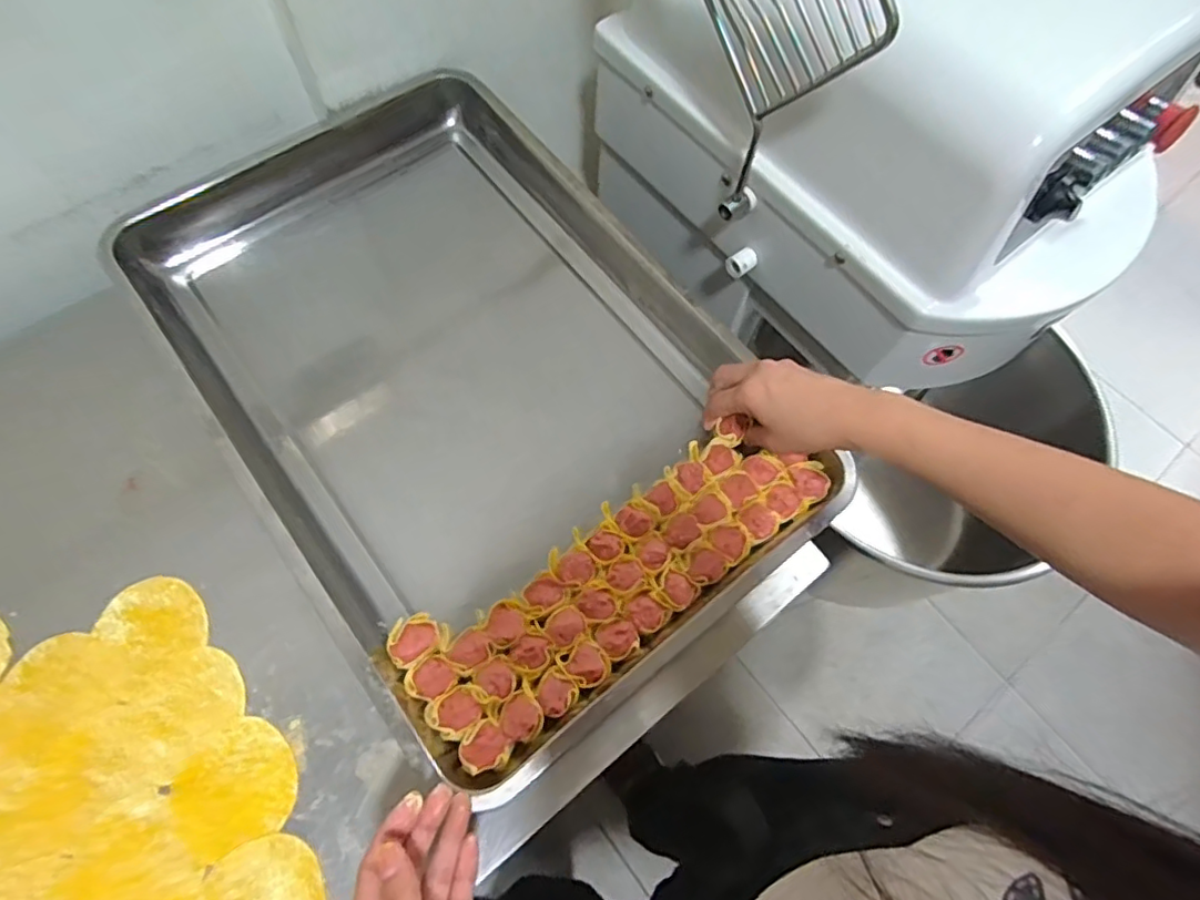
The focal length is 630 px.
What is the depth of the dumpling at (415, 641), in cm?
46.6
